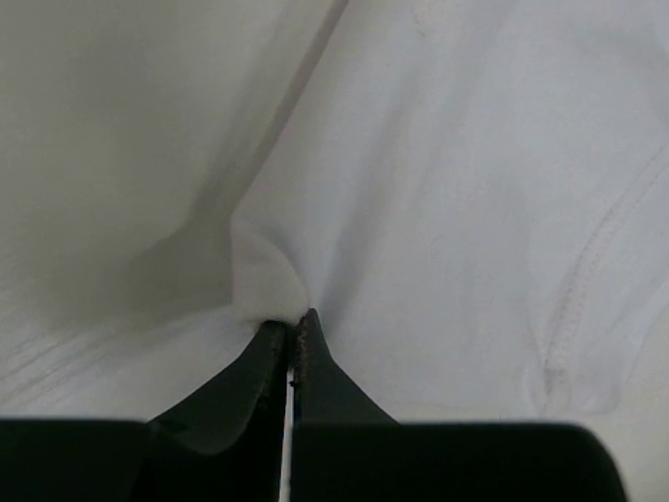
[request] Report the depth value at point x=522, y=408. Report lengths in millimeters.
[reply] 236 mm
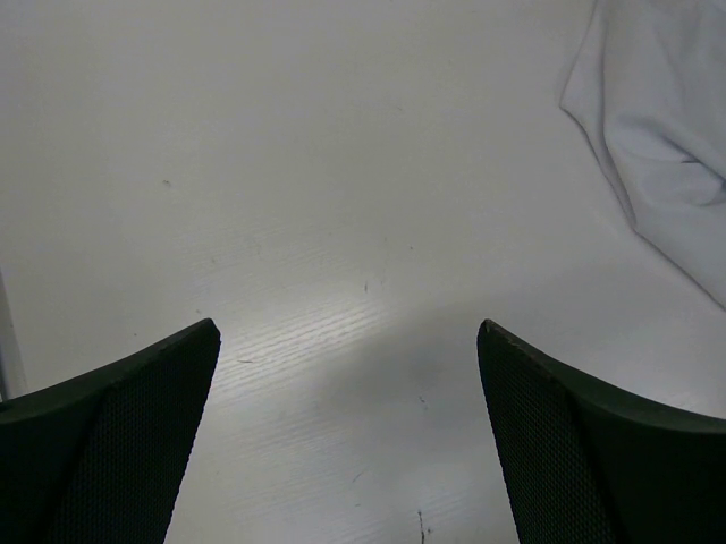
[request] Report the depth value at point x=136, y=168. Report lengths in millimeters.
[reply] 385 mm
